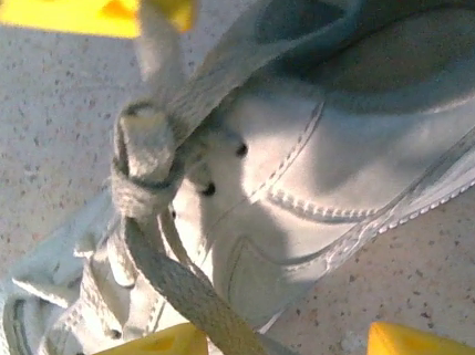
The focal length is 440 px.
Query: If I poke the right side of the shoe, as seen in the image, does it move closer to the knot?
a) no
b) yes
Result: b
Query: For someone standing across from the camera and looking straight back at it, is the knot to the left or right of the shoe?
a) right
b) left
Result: a
